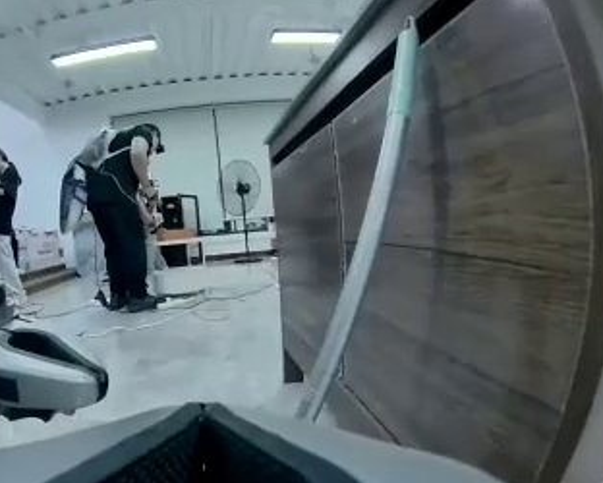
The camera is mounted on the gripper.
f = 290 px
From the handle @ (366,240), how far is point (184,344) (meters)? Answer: 1.193 meters
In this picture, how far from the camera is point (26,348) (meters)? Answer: 0.156 meters
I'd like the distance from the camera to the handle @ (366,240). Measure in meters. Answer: 0.252 meters
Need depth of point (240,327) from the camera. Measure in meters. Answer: 1.430 meters
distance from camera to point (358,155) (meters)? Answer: 0.438 meters
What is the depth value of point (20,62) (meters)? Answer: 2.209 meters
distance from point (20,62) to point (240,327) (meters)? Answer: 4.166 meters
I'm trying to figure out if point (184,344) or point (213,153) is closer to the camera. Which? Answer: point (184,344)
